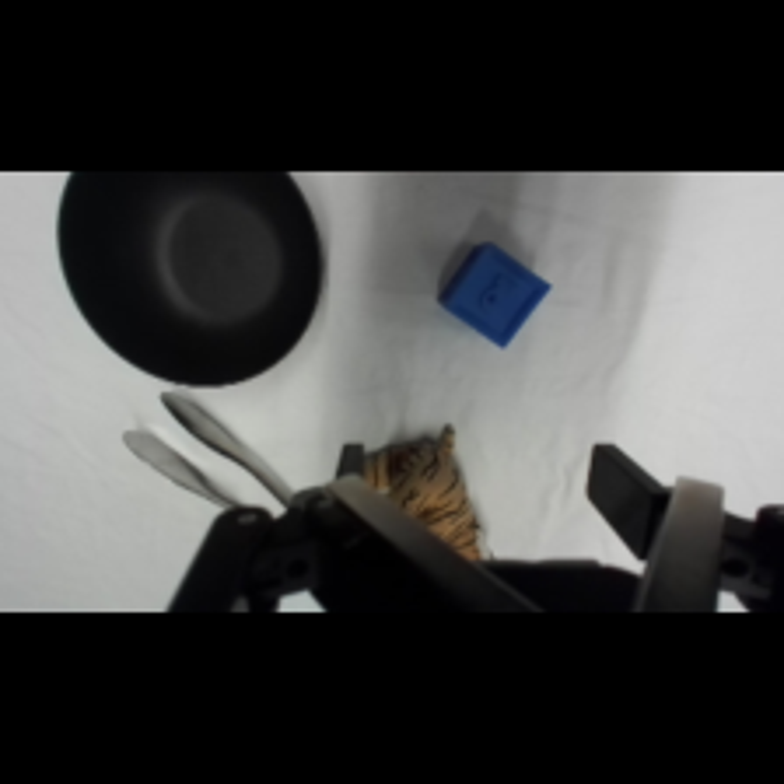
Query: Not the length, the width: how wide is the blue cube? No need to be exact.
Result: 0.06 m
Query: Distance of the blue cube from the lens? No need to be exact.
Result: 0.31 m
